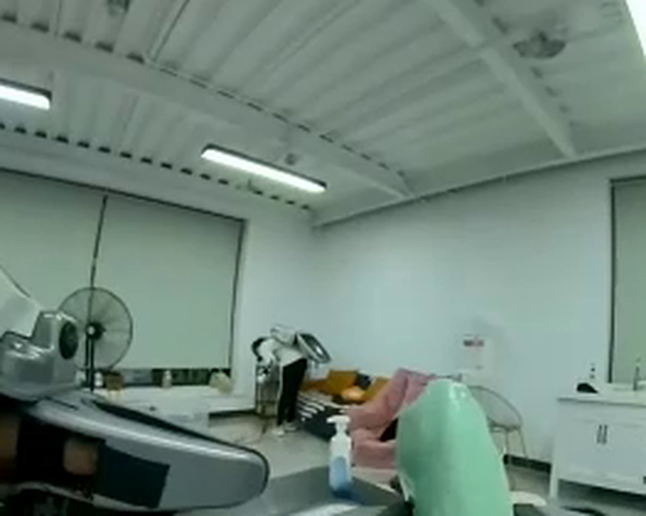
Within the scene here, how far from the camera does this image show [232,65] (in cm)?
265.6

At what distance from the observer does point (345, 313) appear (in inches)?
189.37

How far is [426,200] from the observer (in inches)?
160.92

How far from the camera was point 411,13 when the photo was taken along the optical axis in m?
1.941

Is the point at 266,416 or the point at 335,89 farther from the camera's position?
the point at 266,416

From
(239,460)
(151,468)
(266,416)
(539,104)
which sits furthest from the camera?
(266,416)

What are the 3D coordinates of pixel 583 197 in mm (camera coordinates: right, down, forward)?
(2121, -604, 2628)

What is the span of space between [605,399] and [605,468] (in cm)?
47.2

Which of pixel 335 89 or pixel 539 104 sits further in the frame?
pixel 335 89

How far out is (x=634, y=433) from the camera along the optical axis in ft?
4.968

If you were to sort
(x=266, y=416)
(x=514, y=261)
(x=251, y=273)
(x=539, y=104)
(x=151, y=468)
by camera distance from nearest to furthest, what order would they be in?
(x=151, y=468) < (x=539, y=104) < (x=514, y=261) < (x=266, y=416) < (x=251, y=273)

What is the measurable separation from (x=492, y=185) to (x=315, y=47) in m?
2.082

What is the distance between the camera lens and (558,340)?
2.520m

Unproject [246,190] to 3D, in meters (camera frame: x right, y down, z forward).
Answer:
(-1.006, -0.882, 5.192)

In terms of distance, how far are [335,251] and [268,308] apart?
1.170m

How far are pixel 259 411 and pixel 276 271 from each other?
1852 millimetres

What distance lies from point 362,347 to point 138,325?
2.641 m

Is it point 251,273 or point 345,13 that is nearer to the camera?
point 345,13

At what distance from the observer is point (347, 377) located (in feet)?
14.262

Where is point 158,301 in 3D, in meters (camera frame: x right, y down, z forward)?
(-1.977, 0.458, 4.612)

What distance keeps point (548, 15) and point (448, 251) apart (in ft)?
7.909

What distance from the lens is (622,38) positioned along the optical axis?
5.105 ft

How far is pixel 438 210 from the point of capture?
3.909 m
